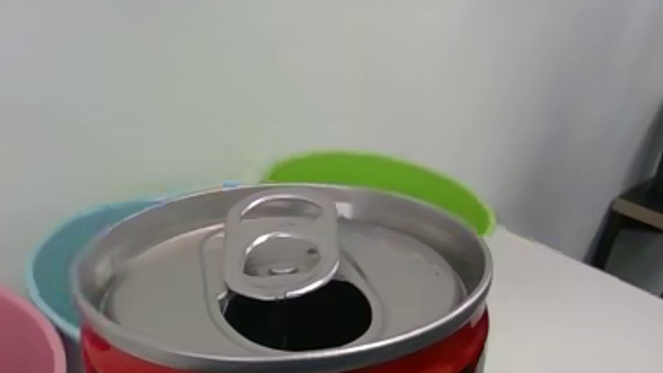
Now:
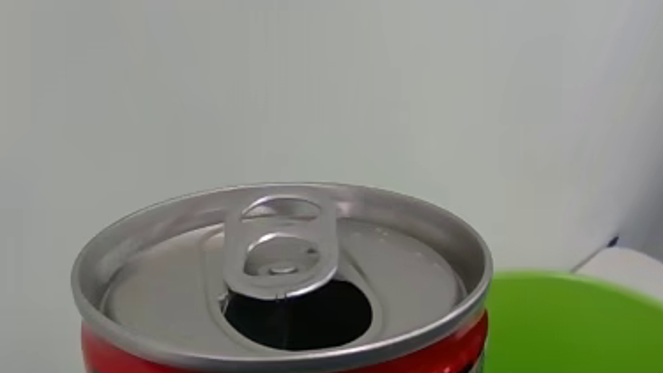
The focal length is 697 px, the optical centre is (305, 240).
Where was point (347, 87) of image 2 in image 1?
[237, 35]
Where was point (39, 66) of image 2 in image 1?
out of view
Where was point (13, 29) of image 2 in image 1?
out of view
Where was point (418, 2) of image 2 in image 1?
out of view
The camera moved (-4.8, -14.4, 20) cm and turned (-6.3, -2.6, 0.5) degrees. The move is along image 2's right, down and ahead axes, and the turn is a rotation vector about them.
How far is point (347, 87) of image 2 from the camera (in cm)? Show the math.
Same point in image 1: (237, 35)
Lens distortion: small
Corrected for the turn = (237, 35) rotated by (6.3, 2.6, -0.5) degrees = (265, -50)
Disparity in y = -50 − 87 = -137 px
Pixels from centre = -50 − 240 = -290 px
Depth = (focal length × move down − pixels from centre × move ahead) / disparity = (697 × (-14.4) − (-290) × 20) / (-137) = (-10036.8 − (-5800)) / (-137) = -4236.8 / (-137) = 30.9 cm
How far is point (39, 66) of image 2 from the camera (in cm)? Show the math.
Same point in image 1: out of view, so can't triangulate
Estimated depth ≈ 20.3 cm
